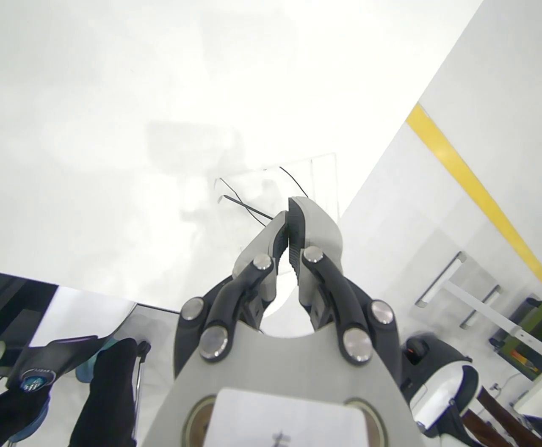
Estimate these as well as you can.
Need to know how much deeper the point at (x=502, y=249) is than the point at (x=224, y=168). [inches] 50.0
Need to know how much deeper the point at (x=431, y=423) is than the point at (x=249, y=173). [inches] 44.5
Need to know how much deeper the point at (x=395, y=238) is than the point at (x=84, y=169). [inches] 39.0
I want to know how far the point at (x=287, y=69) is from the camera. [inches] 6.1
Measure the straight-line distance from the point at (x=84, y=169) to the point at (x=502, y=249). [inches] 87.8
